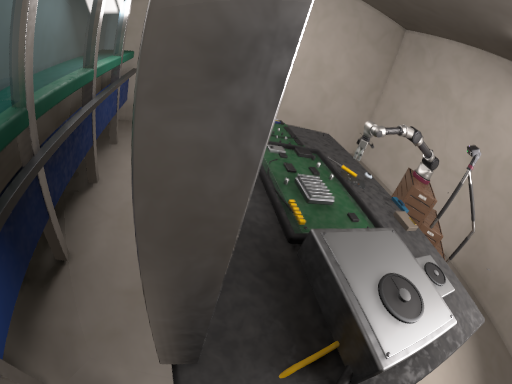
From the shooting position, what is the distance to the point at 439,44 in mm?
2518

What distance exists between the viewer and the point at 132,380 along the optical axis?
864mm

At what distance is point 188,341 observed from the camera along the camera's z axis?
0.39m

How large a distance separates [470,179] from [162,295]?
2.06 m

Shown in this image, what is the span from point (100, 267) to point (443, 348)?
193.3 centimetres

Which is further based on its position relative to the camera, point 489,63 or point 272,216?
point 489,63

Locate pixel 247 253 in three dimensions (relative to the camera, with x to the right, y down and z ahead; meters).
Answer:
(-0.031, 0.227, 0.883)

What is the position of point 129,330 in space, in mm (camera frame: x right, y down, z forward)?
(-705, 771, 1085)

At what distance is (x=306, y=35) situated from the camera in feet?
9.81

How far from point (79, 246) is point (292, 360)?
1.57 m

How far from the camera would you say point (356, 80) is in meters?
3.58

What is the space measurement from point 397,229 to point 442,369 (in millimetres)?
1374

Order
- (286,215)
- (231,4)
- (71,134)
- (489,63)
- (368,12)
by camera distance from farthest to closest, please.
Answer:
(368,12) > (489,63) > (71,134) > (286,215) > (231,4)

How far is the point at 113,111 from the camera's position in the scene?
2197 millimetres

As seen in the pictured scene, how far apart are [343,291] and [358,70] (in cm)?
392.2

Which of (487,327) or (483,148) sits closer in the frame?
(487,327)

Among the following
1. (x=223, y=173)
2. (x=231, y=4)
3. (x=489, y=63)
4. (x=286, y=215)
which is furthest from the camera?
(x=489, y=63)

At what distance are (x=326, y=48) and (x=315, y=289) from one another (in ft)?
11.69

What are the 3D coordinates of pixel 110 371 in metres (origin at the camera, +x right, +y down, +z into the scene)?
(-0.744, 0.918, 0.855)

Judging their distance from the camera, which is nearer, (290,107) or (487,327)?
(487,327)

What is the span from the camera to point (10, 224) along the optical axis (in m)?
0.65

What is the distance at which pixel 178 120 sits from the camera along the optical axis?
152 mm

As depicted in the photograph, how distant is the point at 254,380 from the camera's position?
51.0cm
